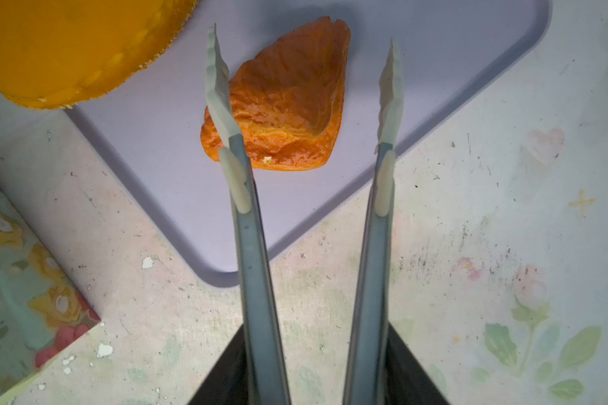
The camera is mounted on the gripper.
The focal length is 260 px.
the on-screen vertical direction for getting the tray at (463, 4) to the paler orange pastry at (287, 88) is down
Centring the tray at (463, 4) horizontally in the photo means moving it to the left.
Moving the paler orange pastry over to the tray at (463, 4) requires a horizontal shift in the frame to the right.
